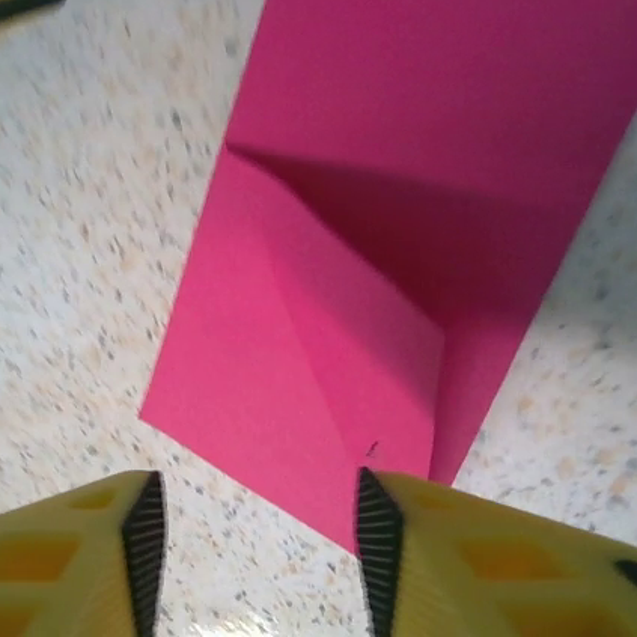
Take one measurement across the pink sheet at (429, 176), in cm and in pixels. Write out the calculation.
Real size ≈ 9.4 cm
Endpoints: (242, 84), (567, 245)
Apparent size = √((567 − 242)² + (245 − 84)²) = 363 px
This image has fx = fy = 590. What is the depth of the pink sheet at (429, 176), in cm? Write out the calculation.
Distance = focal length × real size ÷ apparent size = 590 × 9.4 ÷ 363 = 15.3 cm
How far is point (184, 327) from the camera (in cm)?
18.6
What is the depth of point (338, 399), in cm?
16.4
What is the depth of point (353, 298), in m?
0.159
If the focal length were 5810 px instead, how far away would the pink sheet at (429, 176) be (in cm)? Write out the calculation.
Distance = focal length × real size ÷ apparent size = 5810 × 9.4 ÷ 363 = 150.5 cm
